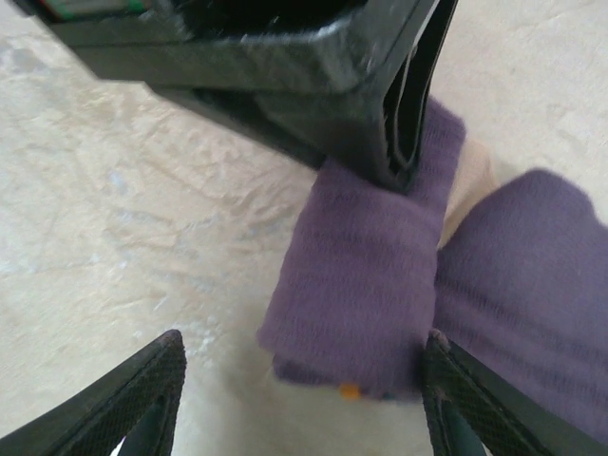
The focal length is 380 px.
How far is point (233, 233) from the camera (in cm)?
14.6
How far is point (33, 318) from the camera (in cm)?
13.3
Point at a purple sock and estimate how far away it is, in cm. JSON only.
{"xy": [351, 311], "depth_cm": 9.9}
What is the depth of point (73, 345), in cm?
13.0
